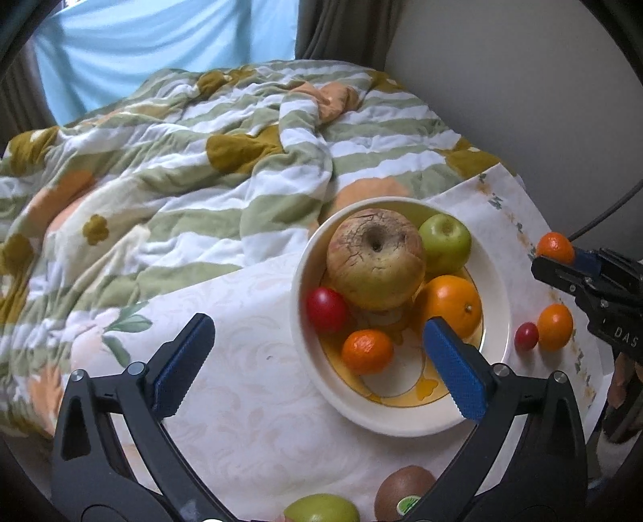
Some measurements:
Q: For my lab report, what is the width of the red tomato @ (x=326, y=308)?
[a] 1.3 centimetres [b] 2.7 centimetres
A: b
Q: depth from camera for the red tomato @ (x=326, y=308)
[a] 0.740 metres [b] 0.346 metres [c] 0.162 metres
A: c
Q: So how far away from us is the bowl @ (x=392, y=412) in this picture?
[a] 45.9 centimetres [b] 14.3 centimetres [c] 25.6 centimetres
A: b
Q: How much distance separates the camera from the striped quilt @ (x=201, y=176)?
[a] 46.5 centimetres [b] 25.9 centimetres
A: a
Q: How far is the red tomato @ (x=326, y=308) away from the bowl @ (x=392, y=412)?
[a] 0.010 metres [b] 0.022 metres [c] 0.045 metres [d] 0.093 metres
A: d
